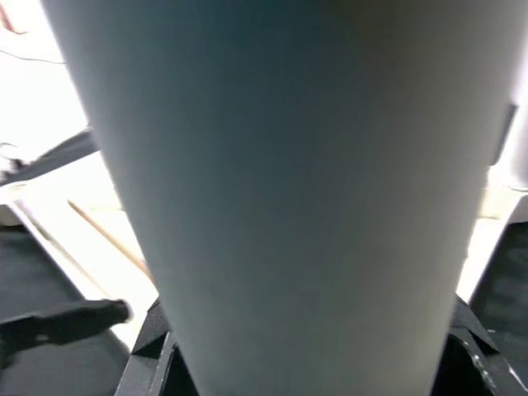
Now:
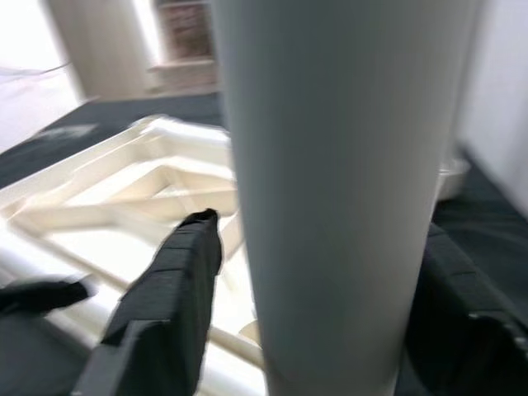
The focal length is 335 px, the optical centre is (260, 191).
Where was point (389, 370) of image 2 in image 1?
on the gripper
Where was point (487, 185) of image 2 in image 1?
out of view
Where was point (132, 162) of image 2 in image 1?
hidden
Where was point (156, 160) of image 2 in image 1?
hidden
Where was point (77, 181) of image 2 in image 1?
hidden
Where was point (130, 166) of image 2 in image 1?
hidden
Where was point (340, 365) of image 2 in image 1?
out of view
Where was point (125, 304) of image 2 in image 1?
on the gripper
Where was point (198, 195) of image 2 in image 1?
hidden
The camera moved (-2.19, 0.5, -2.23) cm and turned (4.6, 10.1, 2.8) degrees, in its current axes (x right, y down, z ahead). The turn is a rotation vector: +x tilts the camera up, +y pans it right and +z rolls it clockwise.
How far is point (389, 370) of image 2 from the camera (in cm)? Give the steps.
Match in image 1: it moves with the camera, so can't triangulate
Depth ≈ 7.3 cm
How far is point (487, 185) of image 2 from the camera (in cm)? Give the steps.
Match in image 1: out of view, so can't triangulate
Depth ≈ 38.1 cm
